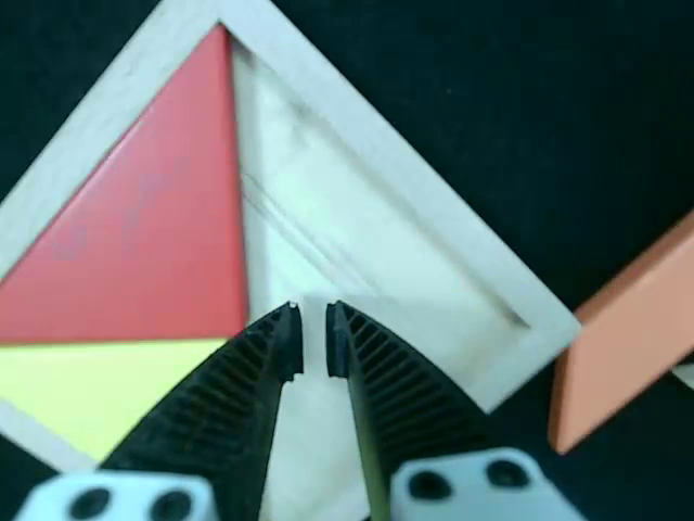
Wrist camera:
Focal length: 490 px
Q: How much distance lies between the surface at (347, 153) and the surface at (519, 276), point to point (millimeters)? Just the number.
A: 53
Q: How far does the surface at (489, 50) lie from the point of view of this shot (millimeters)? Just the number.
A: 113
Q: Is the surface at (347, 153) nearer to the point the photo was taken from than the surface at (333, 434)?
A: Yes
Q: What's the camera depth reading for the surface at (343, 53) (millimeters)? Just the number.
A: 112
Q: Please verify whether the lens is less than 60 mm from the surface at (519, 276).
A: No
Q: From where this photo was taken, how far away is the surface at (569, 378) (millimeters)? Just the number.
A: 127
